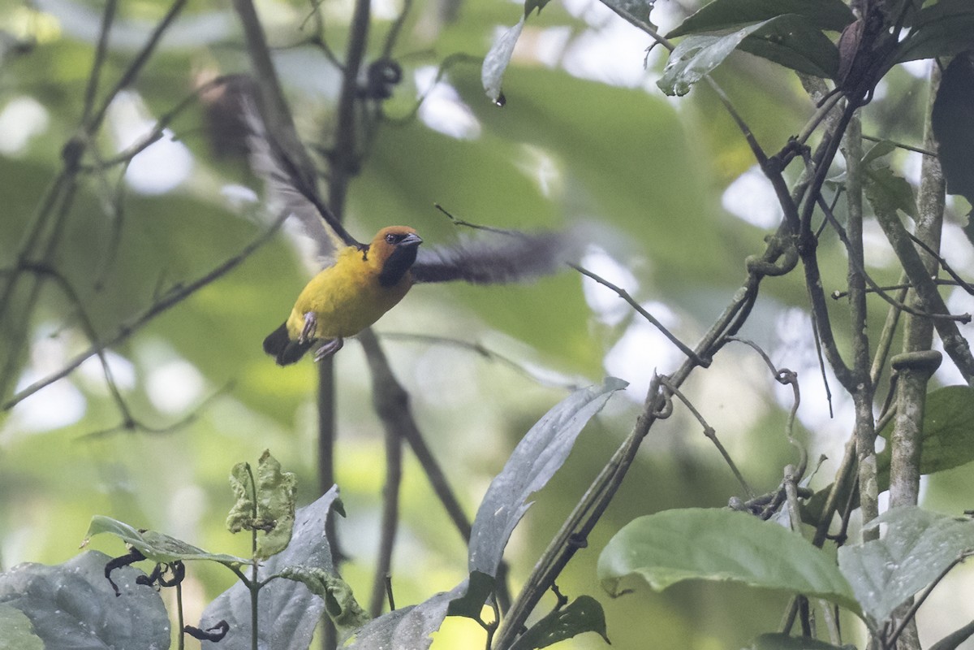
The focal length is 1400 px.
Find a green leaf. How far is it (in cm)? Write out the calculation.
Location: (719, 553)
Edge pixels: (608, 543), (838, 569)
Apparent size = √((838 - 608)² + (569 - 543)²) = 231 px
Actual size ≈ 13.0 cm
Depth = focal length · actual size / apparent size = 1400 · 13.0 / 231 = 78.8 cm
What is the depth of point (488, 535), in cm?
98.4
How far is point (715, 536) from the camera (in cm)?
79.5
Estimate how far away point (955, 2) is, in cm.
93.3
